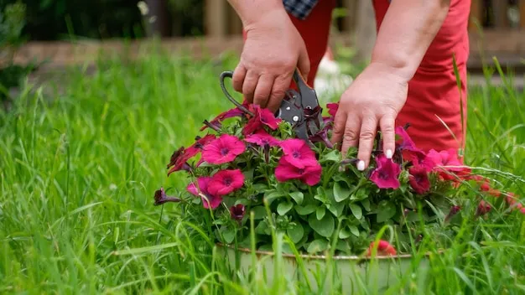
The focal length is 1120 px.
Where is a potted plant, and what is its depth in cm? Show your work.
Pixel: (318, 193)
Edges: (157, 190), (524, 210)
Size in pixels = √((524 - 157)² + (210 - 190)²) = 368 px
Physical size ≈ 55.6 cm
Distance from the camera = focal length · physical size / size in pixels = 1120 · 55.6 / 368 = 169.2 cm
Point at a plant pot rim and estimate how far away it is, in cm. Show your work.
Pixel: (324, 256)
Edges: (215, 244), (442, 252)
Size in pixels = √((442 - 215)² + (252 - 244)²) = 227 px
Physical size ≈ 32.5 cm
Distance from the camera = focal length · physical size / size in pixels = 1120 · 32.5 / 227 = 160.4 cm
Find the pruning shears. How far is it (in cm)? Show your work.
Pixel: (292, 106)
Edges: (220, 80), (322, 118)
Size in pixels = √((322 - 220)² + (118 - 80)²) = 109 px
Physical size ≈ 17.5 cm
Distance from the camera = focal length · physical size / size in pixels = 1120 · 17.5 / 109 = 179.8 cm
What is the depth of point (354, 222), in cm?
166.0
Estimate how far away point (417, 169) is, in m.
1.71
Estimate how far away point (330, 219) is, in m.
1.67
